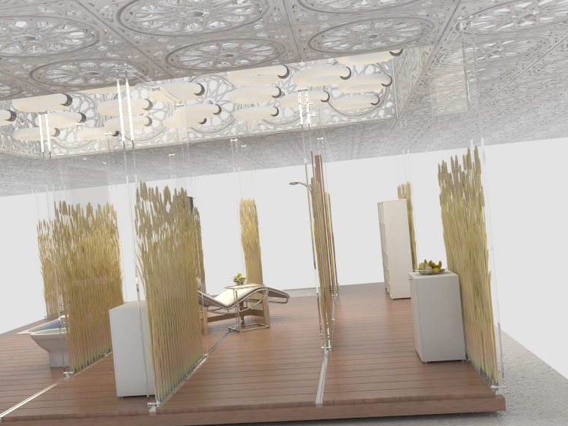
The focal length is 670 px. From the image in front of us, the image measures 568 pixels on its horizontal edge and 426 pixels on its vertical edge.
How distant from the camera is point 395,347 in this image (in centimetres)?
651

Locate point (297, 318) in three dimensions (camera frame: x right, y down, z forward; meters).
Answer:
(0.17, 1.41, 8.89)

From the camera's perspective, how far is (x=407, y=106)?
9787 millimetres

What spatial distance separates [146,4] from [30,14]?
2.45ft

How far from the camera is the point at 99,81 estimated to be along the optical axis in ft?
20.7

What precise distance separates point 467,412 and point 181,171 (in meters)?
3.33

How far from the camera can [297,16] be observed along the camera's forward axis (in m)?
4.93

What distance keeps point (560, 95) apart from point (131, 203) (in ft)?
25.2

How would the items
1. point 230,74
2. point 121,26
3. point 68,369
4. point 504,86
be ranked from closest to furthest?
point 121,26 < point 68,369 < point 230,74 < point 504,86

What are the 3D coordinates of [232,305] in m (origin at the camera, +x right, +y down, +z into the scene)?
(-0.70, 1.25, 8.95)

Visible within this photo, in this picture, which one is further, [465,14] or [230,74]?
[230,74]

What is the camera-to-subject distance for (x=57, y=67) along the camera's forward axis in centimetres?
559

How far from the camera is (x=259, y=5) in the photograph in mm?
4590

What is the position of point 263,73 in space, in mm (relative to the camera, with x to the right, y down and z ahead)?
(-238, -1580, 7607)

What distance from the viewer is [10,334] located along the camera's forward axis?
9.72 metres

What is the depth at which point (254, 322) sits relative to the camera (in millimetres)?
8872

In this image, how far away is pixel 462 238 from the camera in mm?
5373

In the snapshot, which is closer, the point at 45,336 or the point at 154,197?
the point at 154,197

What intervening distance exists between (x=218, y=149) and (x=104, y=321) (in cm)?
602

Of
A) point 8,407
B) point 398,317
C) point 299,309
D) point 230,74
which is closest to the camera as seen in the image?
point 8,407

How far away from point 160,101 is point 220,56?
2.15ft

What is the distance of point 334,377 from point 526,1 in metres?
3.27

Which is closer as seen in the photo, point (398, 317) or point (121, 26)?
point (121, 26)
